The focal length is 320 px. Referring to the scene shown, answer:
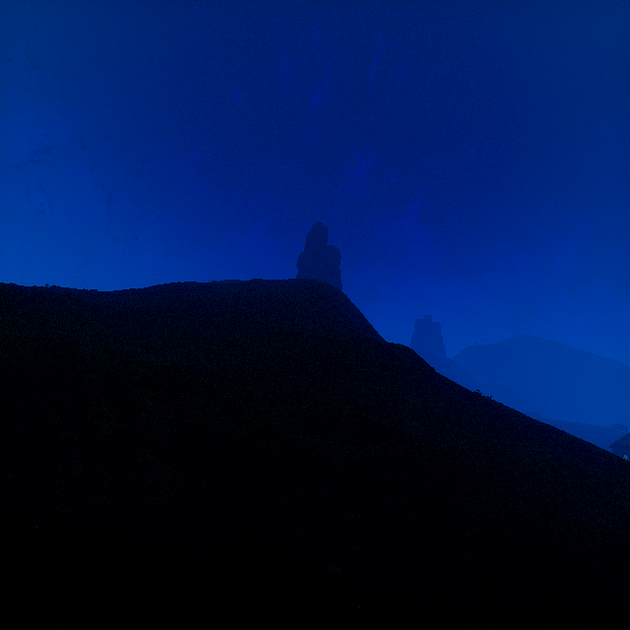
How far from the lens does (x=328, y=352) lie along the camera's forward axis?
24312 mm

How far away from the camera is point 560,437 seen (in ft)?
86.6

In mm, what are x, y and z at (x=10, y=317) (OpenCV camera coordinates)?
(-17198, 139, 17781)

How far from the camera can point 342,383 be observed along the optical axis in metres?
21.5

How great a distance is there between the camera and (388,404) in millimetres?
21781

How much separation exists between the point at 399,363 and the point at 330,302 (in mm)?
17826

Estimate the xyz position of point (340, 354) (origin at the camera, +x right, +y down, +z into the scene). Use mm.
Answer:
(1952, 3101, 24500)

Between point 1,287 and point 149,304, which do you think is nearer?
point 1,287

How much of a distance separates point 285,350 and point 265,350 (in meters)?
1.57

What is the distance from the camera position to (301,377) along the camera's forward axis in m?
21.0

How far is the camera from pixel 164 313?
28.9 m

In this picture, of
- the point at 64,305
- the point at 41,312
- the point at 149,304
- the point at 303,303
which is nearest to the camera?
the point at 41,312

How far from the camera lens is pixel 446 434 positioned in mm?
23172

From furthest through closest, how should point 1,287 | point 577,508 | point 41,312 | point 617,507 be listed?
point 1,287
point 41,312
point 617,507
point 577,508

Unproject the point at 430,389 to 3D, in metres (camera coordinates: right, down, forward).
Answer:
(10.07, 6.47, 27.42)

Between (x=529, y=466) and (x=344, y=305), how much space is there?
28.7 m

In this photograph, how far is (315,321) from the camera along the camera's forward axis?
123 feet

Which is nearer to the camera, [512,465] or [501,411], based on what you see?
[512,465]

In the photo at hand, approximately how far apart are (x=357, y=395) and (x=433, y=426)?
25.5 feet

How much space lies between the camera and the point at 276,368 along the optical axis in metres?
21.5

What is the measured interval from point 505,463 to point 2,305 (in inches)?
1241

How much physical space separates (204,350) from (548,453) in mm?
25911

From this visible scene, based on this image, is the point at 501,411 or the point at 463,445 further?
the point at 501,411
